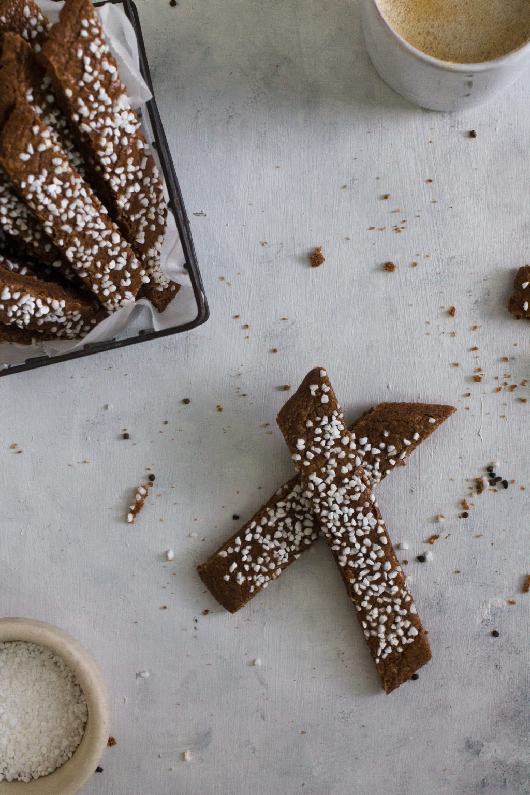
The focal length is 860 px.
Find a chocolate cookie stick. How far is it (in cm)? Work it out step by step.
Position in the image: (353, 528)
Opposite edges: (301, 385), (408, 678)
Size in the image = sqrt((408 - 301)^2 + (678 - 385)^2) = 312 px
Real size: about 11.0 cm
Depth = focal length * real size / size in the image = 860 * 11.0 / 312 = 30.3 cm
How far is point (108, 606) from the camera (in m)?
0.317
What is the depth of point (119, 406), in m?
0.314
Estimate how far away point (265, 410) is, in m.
0.315
